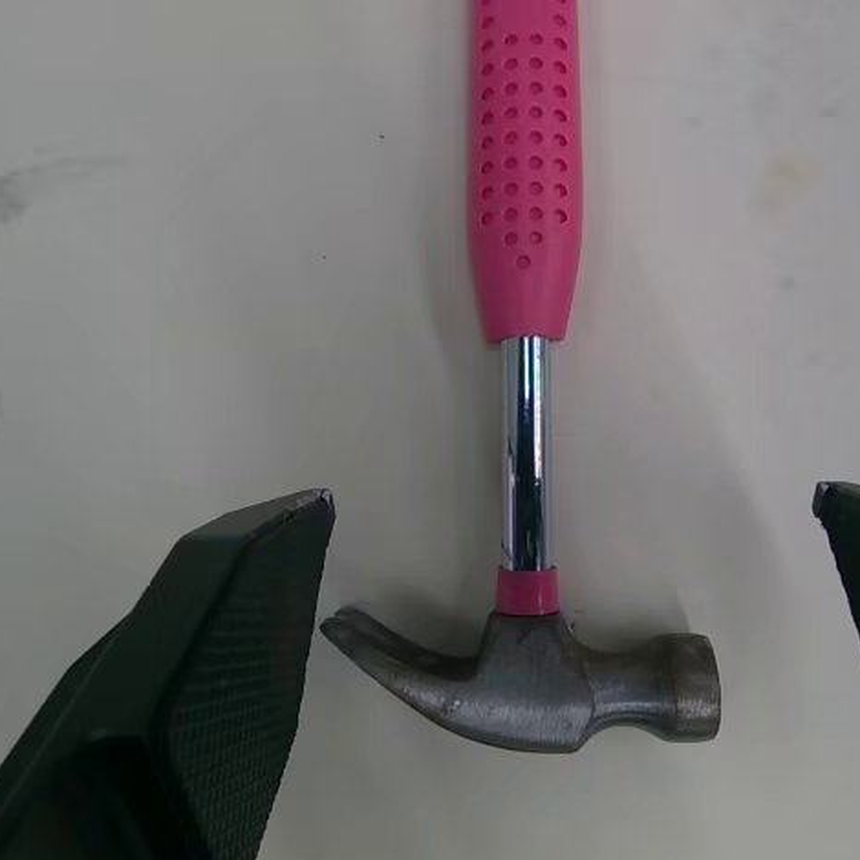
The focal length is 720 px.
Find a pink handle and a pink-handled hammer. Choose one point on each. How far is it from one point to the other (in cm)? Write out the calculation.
Pink handle: pixel (527, 132), depth ≈ 13.3 cm
Pink-handled hammer: pixel (535, 690), depth ≈ 12.4 cm
Difference across the image ≈ 10.1 cm
Depth difference = 13.3 − 12.4 = 0.9 cm
Distance = √(difference across the image² + depth difference²) = √(10.1² + 0.9²) = 10.1 cm
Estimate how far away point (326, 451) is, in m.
0.140
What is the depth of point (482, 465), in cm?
14.0
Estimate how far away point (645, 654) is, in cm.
12.9
